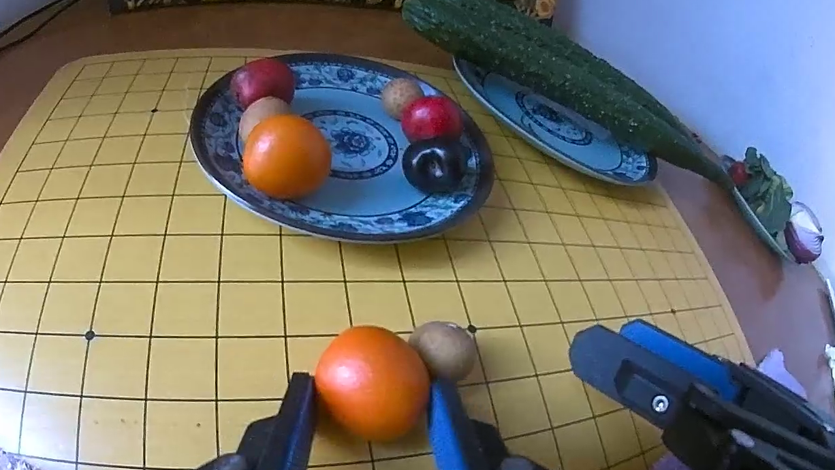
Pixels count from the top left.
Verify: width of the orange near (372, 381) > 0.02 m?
Yes.
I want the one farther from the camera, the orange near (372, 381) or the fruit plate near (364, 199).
The fruit plate.
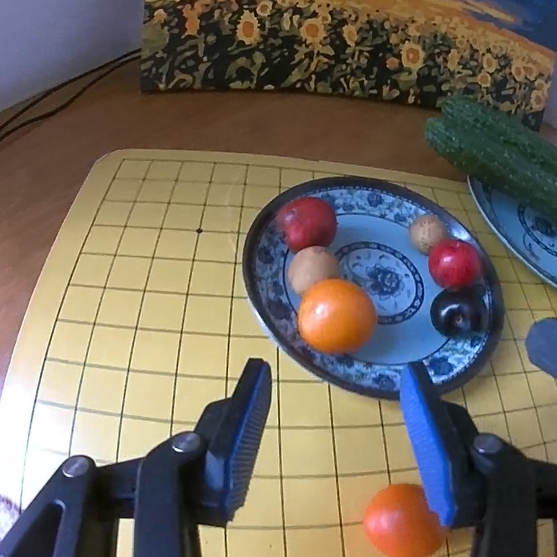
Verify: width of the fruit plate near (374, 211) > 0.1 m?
Yes.
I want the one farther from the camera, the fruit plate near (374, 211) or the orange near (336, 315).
The fruit plate.
